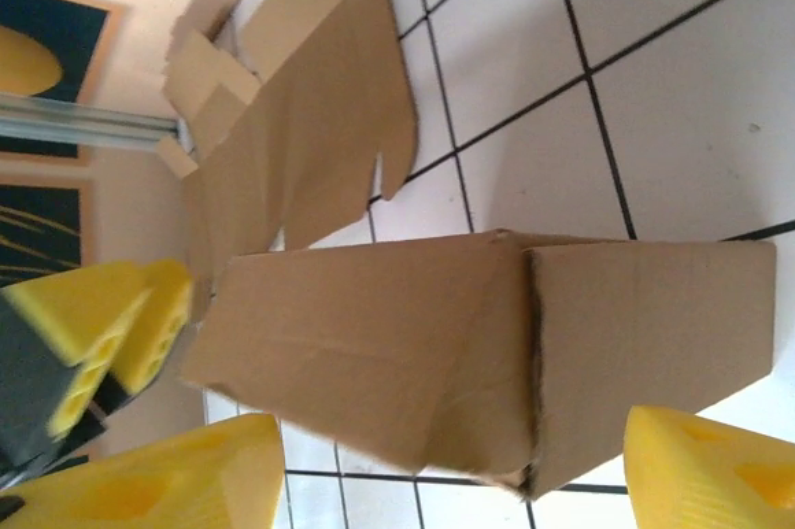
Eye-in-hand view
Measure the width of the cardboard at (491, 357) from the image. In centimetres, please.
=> Around 4.6 cm.
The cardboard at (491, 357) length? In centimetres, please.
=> Around 20.9 cm.
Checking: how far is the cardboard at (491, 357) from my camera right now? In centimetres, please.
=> Around 10.4 cm.
